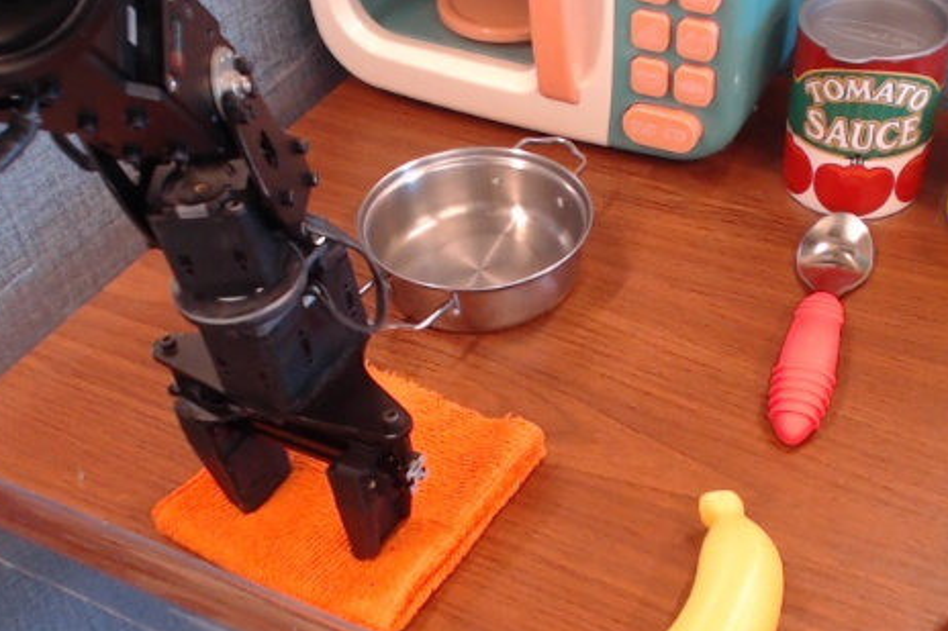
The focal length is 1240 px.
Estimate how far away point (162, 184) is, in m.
0.350
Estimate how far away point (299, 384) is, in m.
0.392
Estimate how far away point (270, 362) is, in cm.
37.7
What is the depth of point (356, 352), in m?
0.412
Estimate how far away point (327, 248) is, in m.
0.383
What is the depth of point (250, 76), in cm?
32.7
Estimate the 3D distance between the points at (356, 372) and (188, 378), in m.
0.067
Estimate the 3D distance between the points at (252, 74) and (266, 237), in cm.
4.9
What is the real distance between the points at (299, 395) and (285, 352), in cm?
1.8
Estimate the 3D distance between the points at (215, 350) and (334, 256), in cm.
4.7
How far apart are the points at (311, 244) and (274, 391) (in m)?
0.047
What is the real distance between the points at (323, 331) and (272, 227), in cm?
4.6
